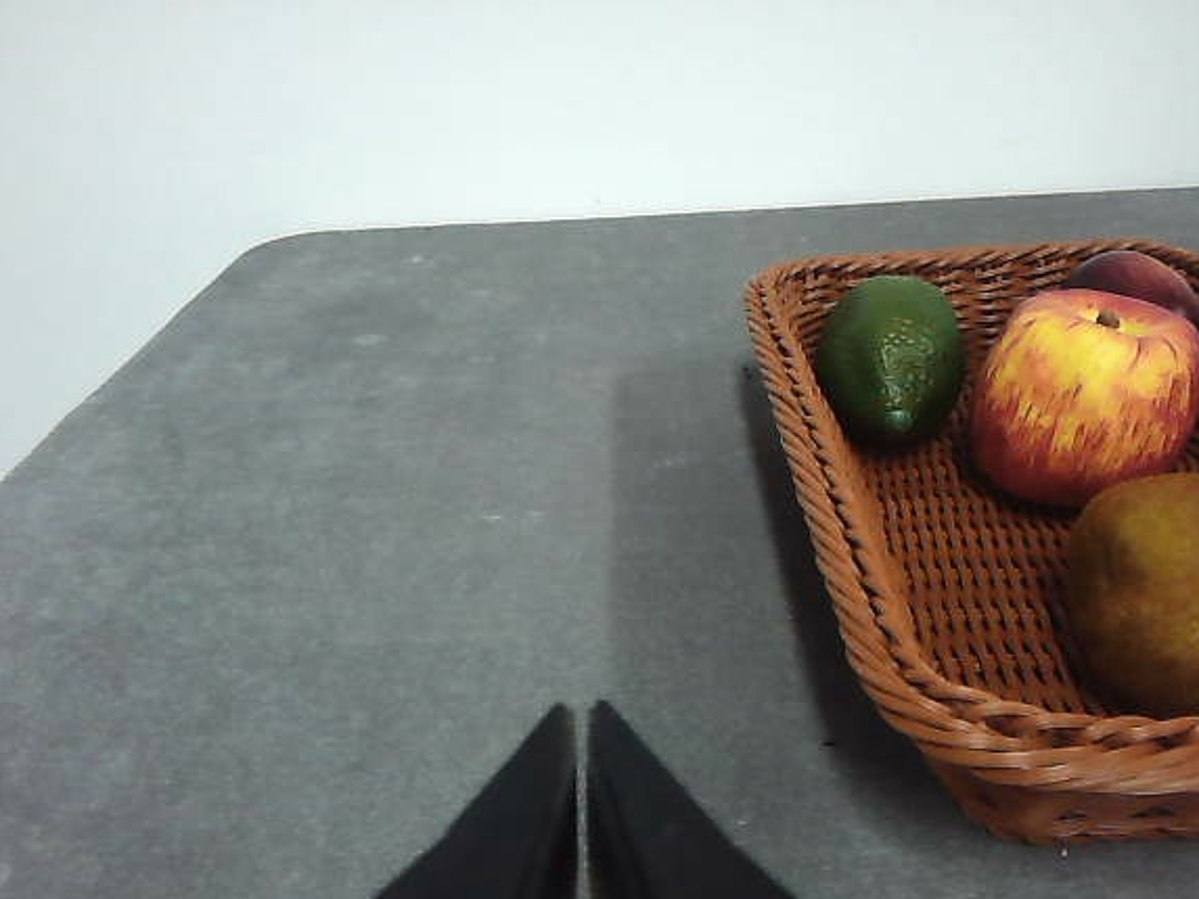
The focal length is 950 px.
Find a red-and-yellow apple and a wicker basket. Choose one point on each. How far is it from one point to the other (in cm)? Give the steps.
Red-and-yellow apple: at (1091, 381), depth: about 30.0 cm
Wicker basket: at (940, 569), depth: about 31.6 cm
Difference in the image plane: about 7.3 cm
Depth difference = 31.6 - 30.0 = 1.6 cm
Total distance = sqrt(difference in the image plane^2 + depth difference^2) = sqrt(7.3^2 + 1.6^2) = 7.5 cm
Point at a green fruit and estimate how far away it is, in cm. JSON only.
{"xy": [890, 350], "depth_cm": 35.5}
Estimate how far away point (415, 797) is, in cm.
26.2
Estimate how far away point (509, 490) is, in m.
0.394
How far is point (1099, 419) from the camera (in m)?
0.301
